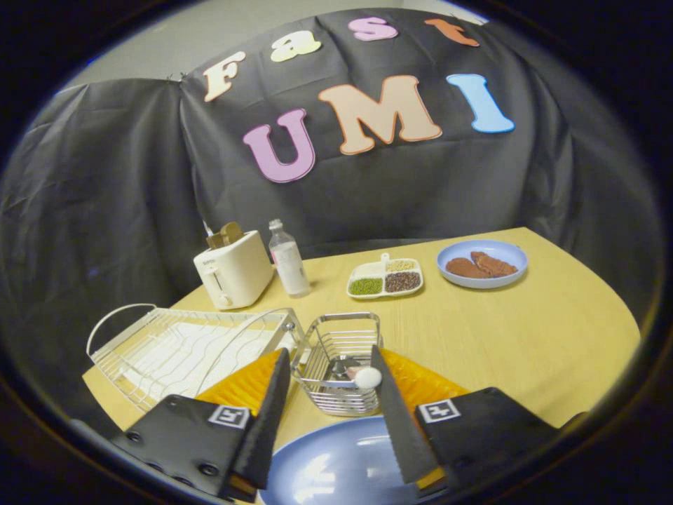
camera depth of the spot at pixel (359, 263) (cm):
64
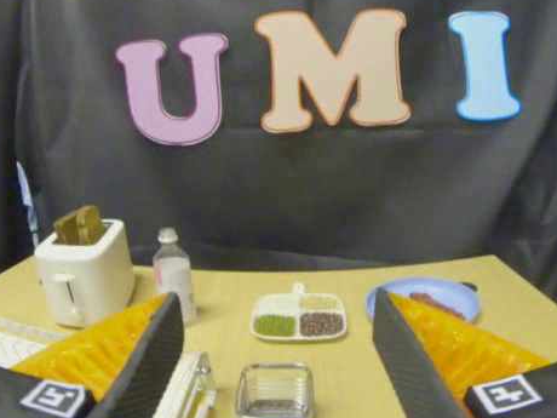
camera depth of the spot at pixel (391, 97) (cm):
88
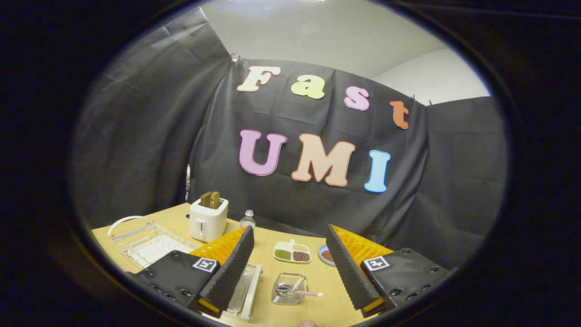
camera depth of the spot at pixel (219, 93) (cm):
95
